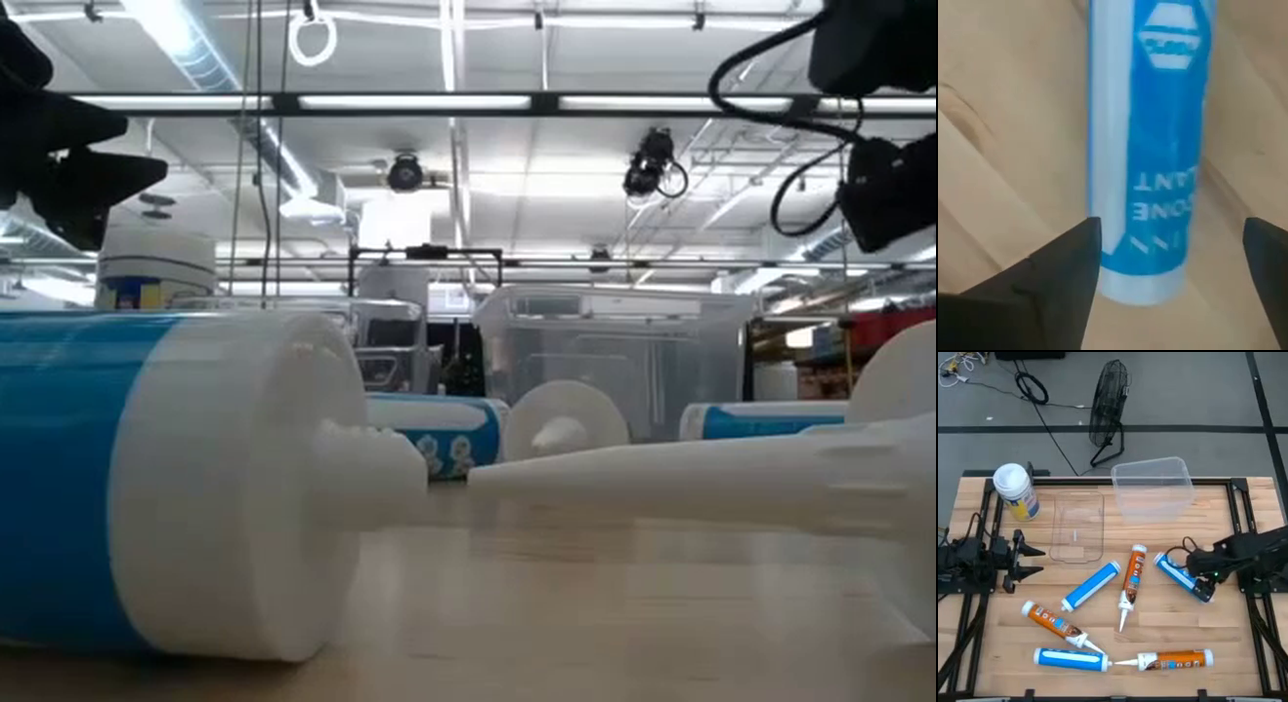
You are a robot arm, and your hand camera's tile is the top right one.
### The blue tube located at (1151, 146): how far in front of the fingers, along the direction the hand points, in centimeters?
The blue tube located at (1151, 146): 1.7 cm.

